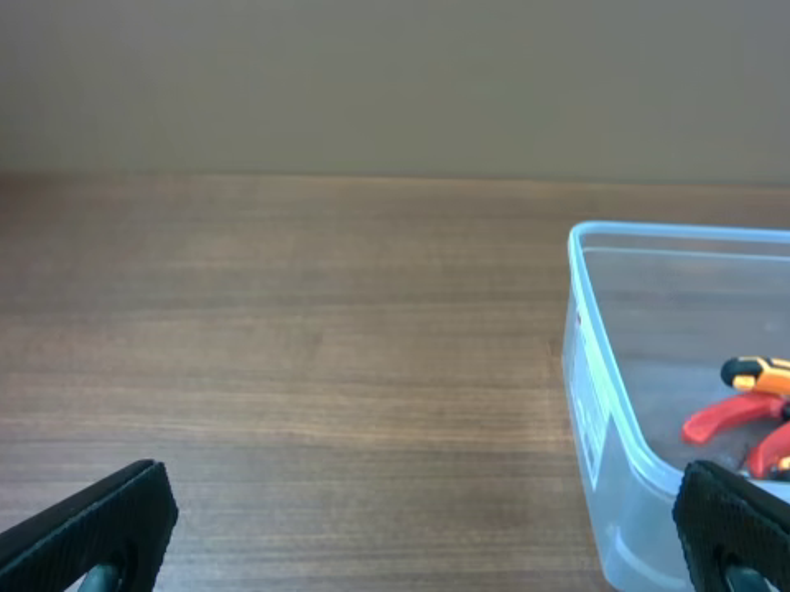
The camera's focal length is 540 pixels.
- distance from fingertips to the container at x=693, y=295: 11.4 in
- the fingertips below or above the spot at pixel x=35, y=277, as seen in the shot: below
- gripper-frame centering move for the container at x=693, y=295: right 6.4 in / down 2.8 in
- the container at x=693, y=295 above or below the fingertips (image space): above
